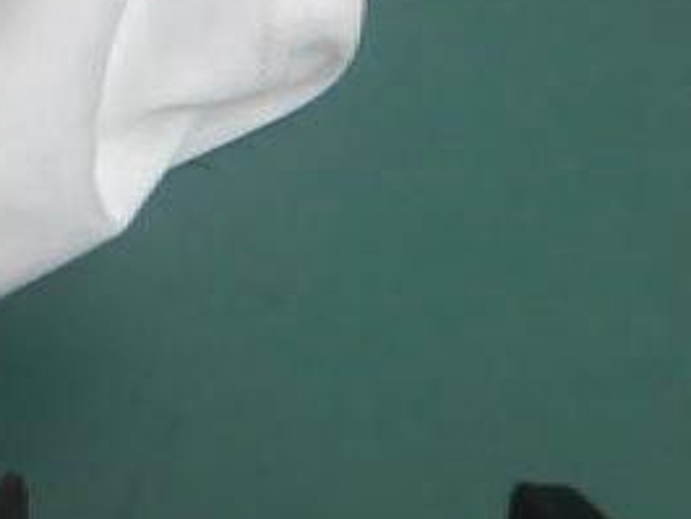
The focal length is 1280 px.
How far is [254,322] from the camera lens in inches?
10.77

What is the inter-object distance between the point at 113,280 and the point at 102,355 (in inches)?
0.62

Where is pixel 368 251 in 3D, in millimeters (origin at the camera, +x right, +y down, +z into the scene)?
(5, -2, 283)

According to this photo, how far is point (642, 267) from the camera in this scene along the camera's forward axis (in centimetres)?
30.9

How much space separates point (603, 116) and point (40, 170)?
133 millimetres

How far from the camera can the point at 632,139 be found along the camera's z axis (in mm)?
308

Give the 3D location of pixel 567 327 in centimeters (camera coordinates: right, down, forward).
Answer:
(5.1, 1.6, 30.2)

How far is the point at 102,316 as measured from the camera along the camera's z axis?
0.26 meters

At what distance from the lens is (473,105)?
0.29 m

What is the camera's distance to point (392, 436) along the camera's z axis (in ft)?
0.94

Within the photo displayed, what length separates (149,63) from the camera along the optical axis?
10.35 inches

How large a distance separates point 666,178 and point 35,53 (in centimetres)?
15.1

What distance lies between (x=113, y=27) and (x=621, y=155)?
0.12 metres

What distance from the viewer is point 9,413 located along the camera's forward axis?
254 mm

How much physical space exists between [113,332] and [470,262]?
8.3 cm

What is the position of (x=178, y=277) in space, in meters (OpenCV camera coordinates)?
(-0.035, 0.004, 0.267)

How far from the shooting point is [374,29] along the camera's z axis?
0.28m

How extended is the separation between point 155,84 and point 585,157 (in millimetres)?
104
